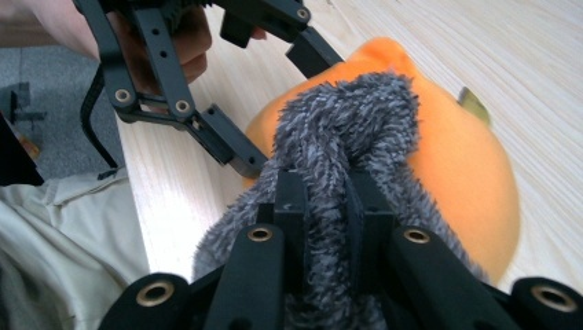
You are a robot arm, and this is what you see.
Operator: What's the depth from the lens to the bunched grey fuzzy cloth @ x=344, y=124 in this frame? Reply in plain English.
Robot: 93 mm from the camera.
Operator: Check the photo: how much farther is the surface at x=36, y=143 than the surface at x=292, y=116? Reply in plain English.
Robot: Around 947 mm, I think.
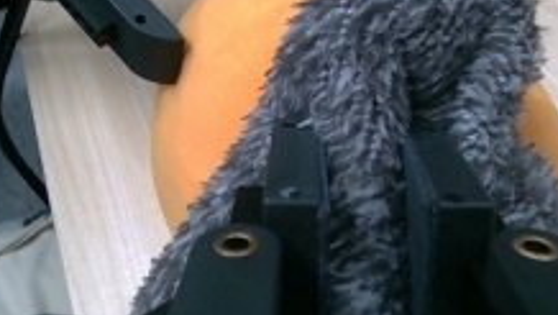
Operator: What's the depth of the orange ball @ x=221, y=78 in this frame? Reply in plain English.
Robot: 137 mm from the camera.
